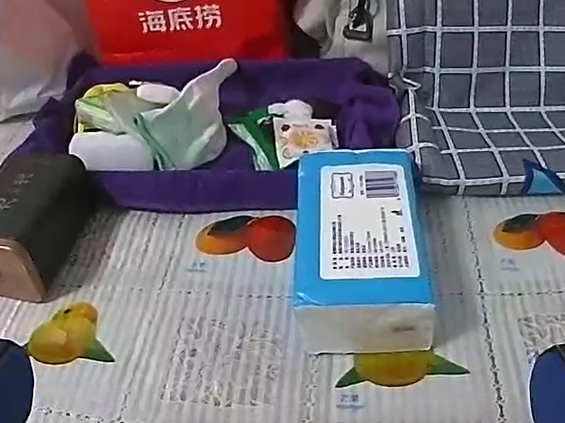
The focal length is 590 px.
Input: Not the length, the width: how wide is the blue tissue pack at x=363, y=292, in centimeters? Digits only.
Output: 8.8
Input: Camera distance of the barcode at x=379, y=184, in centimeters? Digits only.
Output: 43.4
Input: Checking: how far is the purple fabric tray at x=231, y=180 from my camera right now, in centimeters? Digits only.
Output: 49.9
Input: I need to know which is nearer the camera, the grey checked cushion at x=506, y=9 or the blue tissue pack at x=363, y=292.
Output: blue tissue pack
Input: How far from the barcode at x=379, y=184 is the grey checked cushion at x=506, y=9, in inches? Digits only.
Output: 10.4
